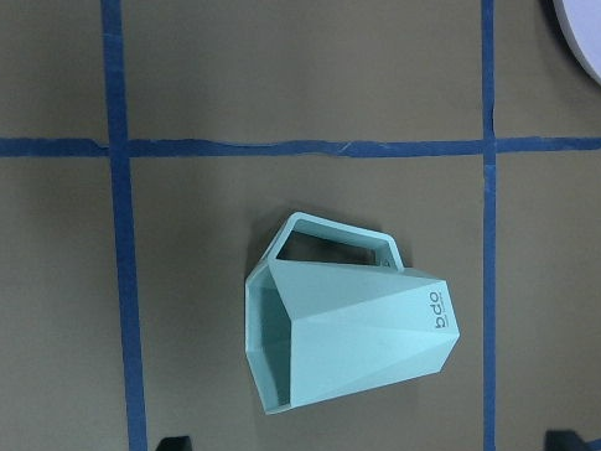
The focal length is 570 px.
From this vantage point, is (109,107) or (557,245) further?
(557,245)

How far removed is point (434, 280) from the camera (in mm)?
328

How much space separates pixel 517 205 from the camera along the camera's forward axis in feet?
1.333

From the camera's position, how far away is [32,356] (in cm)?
30.7

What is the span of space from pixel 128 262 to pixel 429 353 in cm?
17.5

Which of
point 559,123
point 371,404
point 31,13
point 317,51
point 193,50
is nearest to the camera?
point 31,13

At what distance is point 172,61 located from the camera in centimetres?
32.2

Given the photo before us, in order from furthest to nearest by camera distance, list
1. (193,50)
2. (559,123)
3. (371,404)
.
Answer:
(559,123)
(371,404)
(193,50)

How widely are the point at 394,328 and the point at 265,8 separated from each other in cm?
19.7

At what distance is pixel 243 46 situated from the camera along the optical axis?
33.5 cm

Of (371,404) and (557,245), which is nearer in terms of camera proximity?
(371,404)

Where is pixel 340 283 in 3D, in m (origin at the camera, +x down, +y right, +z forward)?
(0.031, 0.021, 0.303)

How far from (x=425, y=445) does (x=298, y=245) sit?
17.2cm

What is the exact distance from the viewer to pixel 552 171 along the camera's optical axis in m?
0.414

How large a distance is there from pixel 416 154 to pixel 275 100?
10.1 cm

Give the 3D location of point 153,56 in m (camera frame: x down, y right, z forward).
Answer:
(-0.092, -0.080, 0.319)

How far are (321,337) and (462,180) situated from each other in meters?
0.172

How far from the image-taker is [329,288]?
0.298 m

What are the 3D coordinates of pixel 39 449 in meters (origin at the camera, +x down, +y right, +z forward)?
(0.121, -0.141, 0.311)

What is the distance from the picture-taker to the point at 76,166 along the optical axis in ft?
1.015

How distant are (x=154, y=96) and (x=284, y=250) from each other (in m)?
0.115

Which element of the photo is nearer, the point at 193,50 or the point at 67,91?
the point at 67,91

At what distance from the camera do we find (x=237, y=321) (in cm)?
34.3
